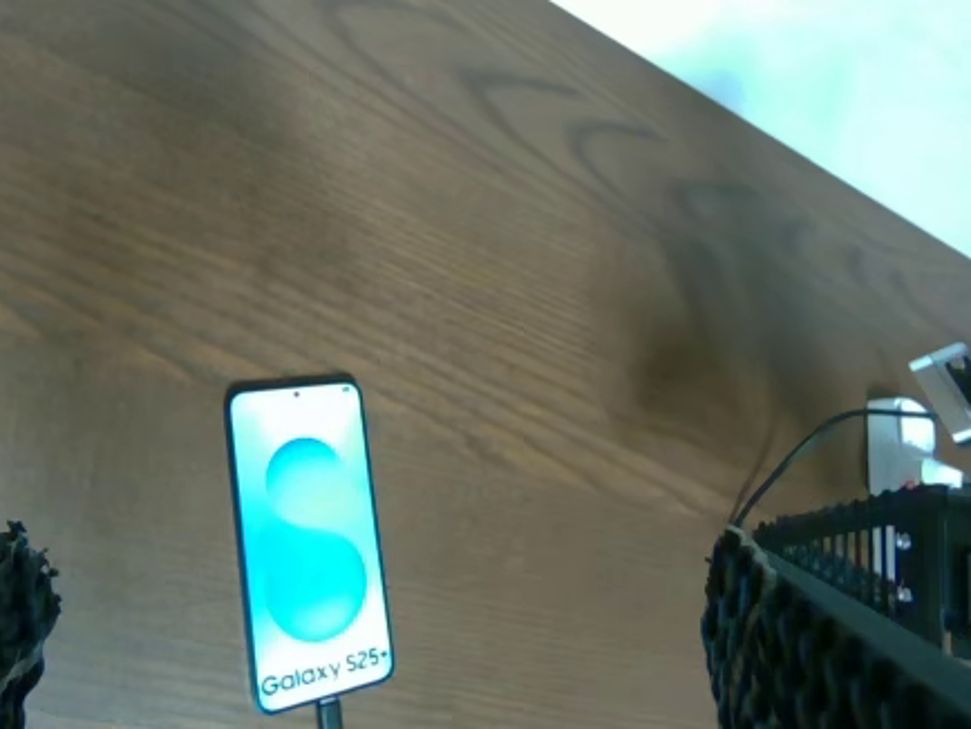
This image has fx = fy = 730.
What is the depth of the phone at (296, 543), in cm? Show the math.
Actual span ≈ 7.3 cm
Edge pixels: (238, 550), (376, 535)
Span in the image = √((376 - 238)² + (550 - 535)²) = 139 px
Depth = focal length · actual span / span in the image = 730 · 7.3 / 139 = 38.3 cm
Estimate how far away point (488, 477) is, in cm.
43.7
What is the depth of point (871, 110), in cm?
59.8
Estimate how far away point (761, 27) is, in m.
0.54
